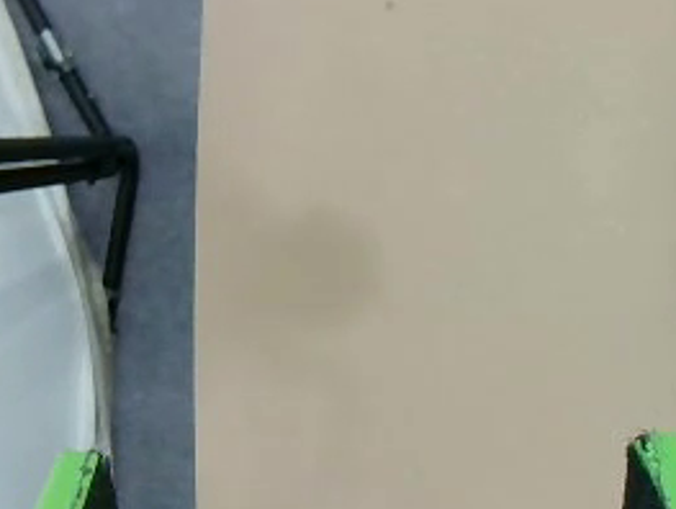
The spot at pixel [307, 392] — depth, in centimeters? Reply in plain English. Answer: The camera is 39.5 cm from the spot at pixel [307, 392].
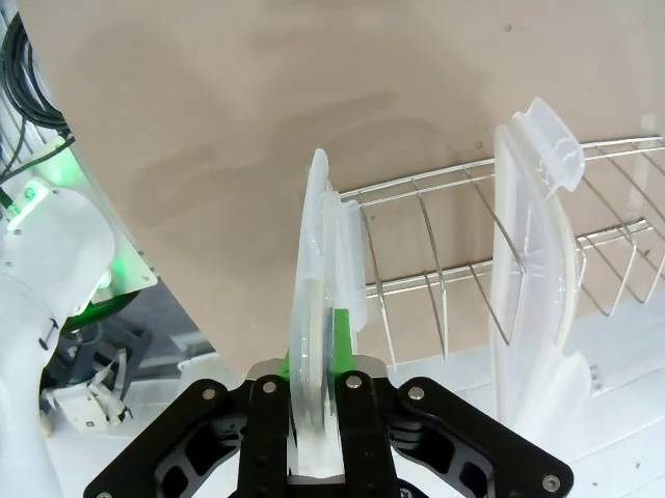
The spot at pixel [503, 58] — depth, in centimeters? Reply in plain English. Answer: The camera is 19.7 cm from the spot at pixel [503, 58].
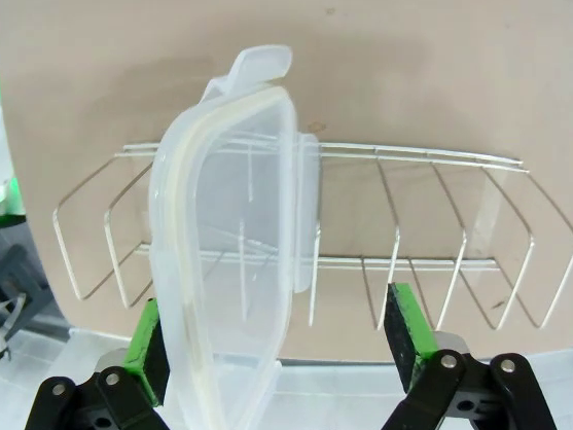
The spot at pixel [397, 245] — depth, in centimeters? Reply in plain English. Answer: The camera is 27.5 cm from the spot at pixel [397, 245].
